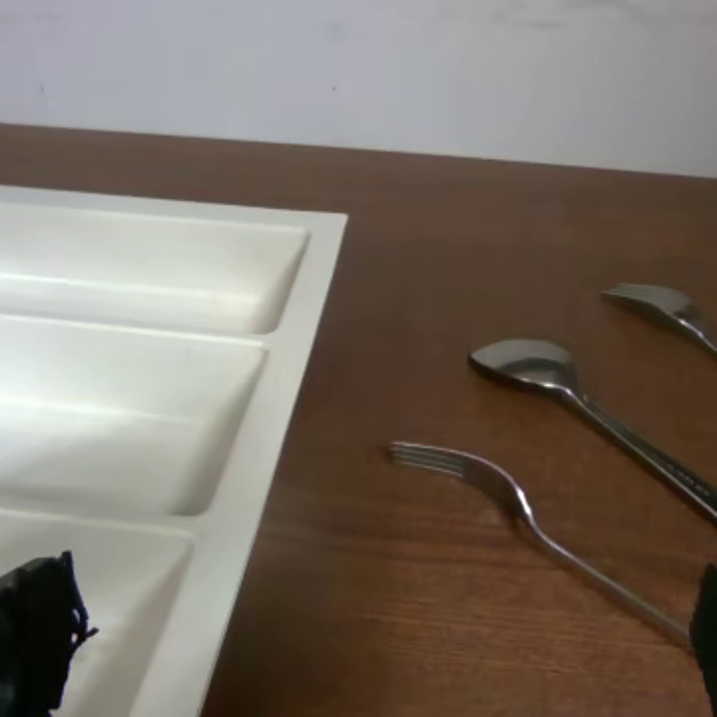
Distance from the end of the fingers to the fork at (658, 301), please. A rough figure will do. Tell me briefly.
Close to 36 cm.
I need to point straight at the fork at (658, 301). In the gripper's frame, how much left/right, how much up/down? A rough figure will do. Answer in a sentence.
It's 17 cm to the right and 7 cm down.
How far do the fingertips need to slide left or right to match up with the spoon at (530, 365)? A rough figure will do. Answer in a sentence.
That's 8 cm to the right.
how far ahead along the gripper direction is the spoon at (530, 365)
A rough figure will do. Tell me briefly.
25 cm.
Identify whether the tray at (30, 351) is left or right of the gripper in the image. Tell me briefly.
Looks like left.
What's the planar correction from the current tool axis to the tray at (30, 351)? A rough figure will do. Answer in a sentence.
To line the gripper up with the tray at (30, 351) in its own frame, it should move 17 cm to the left and 6 cm down.
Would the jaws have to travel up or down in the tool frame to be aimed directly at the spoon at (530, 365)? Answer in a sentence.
Go down.
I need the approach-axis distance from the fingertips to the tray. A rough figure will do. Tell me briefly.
About 21 cm along the axis.
